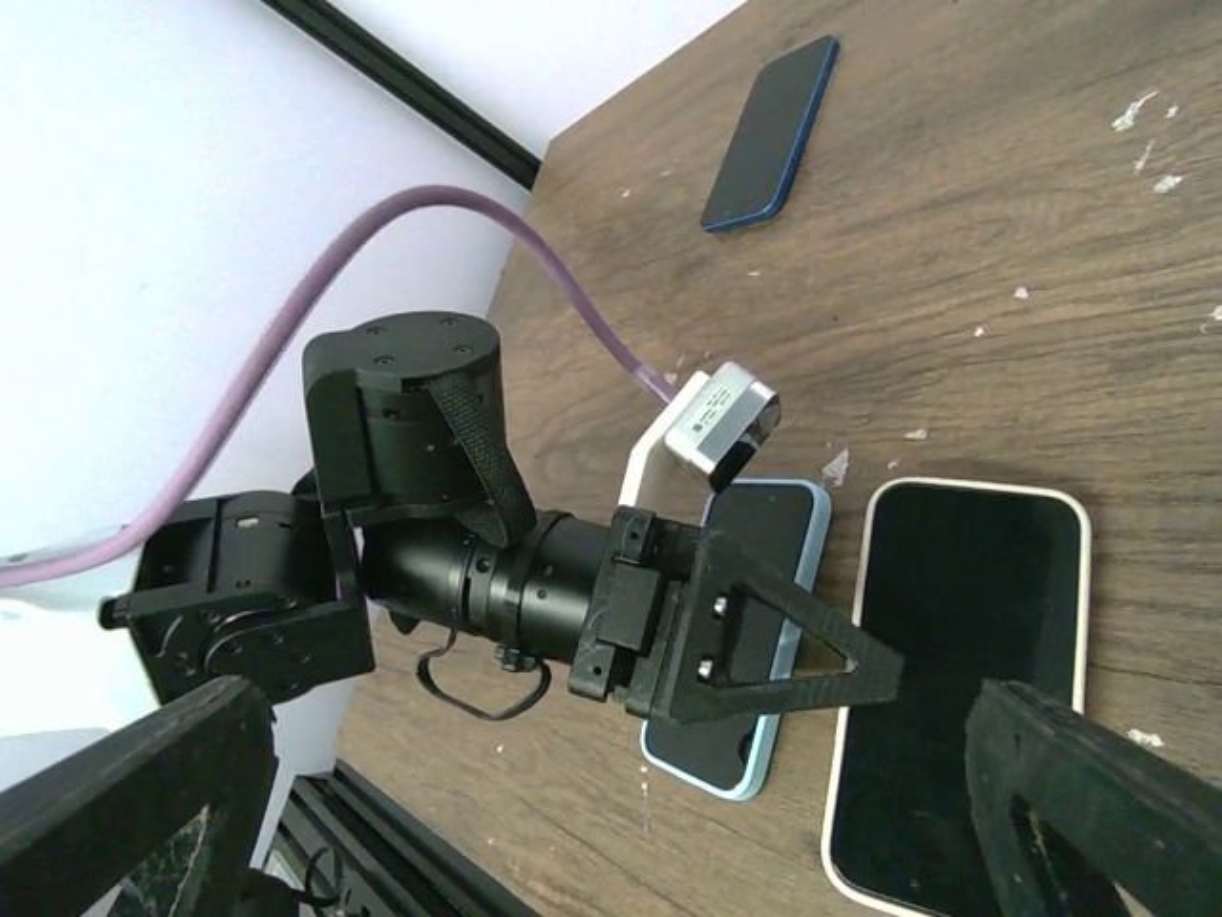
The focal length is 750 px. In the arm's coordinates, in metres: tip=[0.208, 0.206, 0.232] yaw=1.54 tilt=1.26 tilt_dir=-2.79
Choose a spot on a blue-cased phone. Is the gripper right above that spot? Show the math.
Blue-cased phone: pixel (787, 518)
Where the gripper would land: (1204, 895)
Error right in the image ≈ -0.103 m
Error up in the image ≈ 0.166 m
Image right, in the arm's axes = (cos(yaw), sin(yaw)) = (cos(1.54), sin(1.54)) = (0.031, 1.000)
Image up, in the arm's axes = (-sin(yaw), cos(yaw)) = (-1.000, 0.031)
Move = error right · image right + error up · image up = -0.103 · (0.031, 1.000) + 0.166 · (-1.000, 0.031) = (-0.169, -0.098) m
Goal = tip + move = (0.208, 0.206) + (-0.169, -0.098) = (0.039, 0.108) m
Distance to move = √((-0.169)² + (-0.098)²) = 0.195 m
Lined up (within 0.02 m)? 0.195 ≥ 0.02, so no
